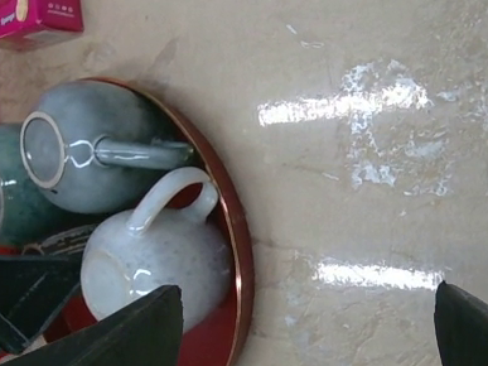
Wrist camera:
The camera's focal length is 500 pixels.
To keep a napkin apart from the white mug, which side of the photo, right or left, should it be placed on? right
Sliding the white mug straight sideways out of the frame, which way is the longer trip, right or left? right
